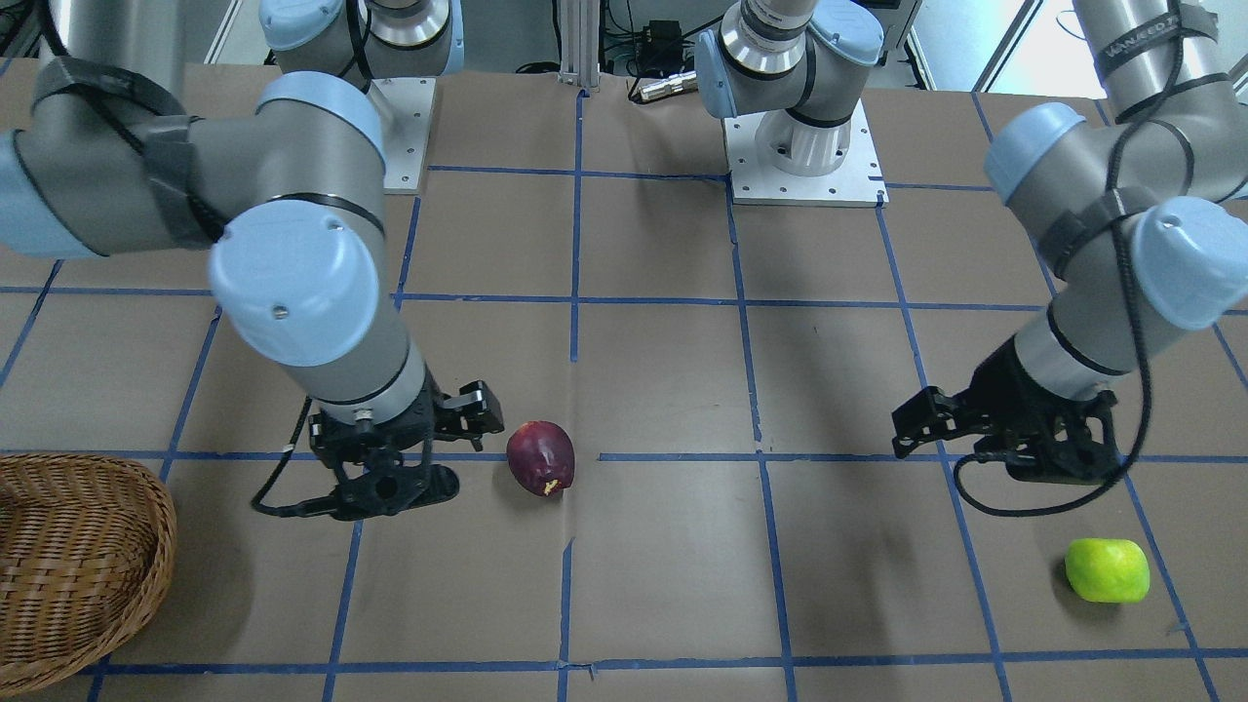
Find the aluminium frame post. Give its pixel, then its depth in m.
(579, 55), 1.145 m
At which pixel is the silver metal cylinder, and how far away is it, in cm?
(672, 84), 117.3 cm
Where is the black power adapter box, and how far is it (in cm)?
(661, 45), 224.2 cm
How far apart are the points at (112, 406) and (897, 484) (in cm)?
99.8
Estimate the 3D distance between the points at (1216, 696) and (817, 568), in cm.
44.5
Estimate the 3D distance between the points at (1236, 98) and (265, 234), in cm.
67.4
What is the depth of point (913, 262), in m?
1.034
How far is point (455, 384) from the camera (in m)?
0.898
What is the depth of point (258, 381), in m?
0.882
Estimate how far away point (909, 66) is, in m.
2.257
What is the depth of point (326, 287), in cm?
33.6
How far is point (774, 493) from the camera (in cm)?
84.0
